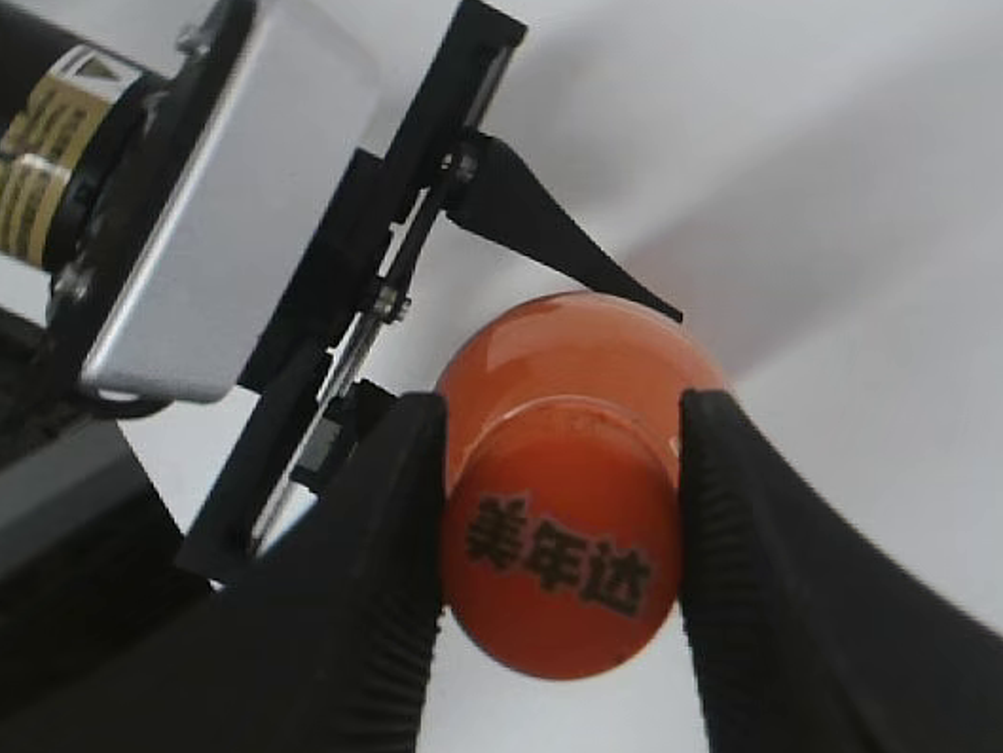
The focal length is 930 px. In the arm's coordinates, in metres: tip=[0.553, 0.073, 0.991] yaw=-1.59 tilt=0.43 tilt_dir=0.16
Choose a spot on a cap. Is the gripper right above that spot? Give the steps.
Cap: at (565, 564)
Going straight down, the gripper lands at: (566, 465)
Error right in the picture ≈ 0.000 m
Error up in the picture ≈ -0.009 m
Picture right, in the arm's axes = (cos(yaw), sin(yaw)) = (cos(-1.59), sin(-1.59)) = (-0.019, -1.000)
Picture up, in the arm's axes = (-sin(yaw), cos(yaw)) = (1.000, -0.019)
Move = error right × picture right + error up × picture up = 0.000 × (-0.019, -1.000) + (-0.009) × (1.000, -0.019) = (-0.009, 0.000) m
Target = tip + move = (0.553, 0.073) + (-0.009, 0.000) = (0.544, 0.073) m
Distance to move = √((-0.009)² + 0.000²) = 0.009 m
Lined up (within 0.02 m)? 0.009 < 0.02, so yes
